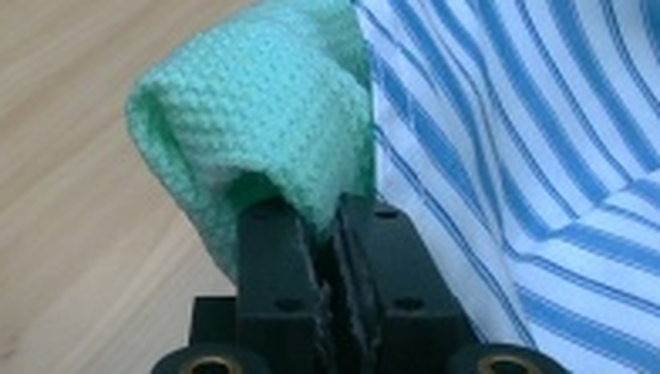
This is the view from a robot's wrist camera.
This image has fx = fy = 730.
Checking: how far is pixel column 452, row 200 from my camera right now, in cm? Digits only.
11.5
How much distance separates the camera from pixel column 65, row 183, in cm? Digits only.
32.0
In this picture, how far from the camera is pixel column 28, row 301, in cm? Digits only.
28.2
